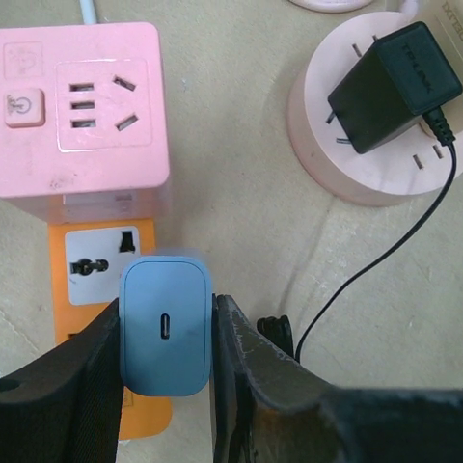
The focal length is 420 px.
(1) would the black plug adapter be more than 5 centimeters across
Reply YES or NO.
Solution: NO
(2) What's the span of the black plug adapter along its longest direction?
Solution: 5 centimeters
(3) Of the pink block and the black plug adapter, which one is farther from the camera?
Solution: The black plug adapter
